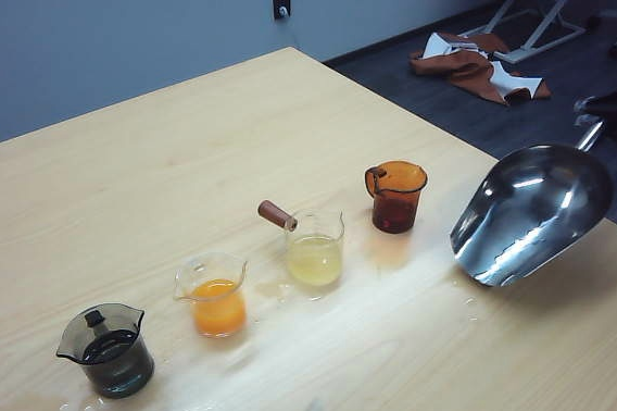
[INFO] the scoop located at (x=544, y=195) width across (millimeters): 170
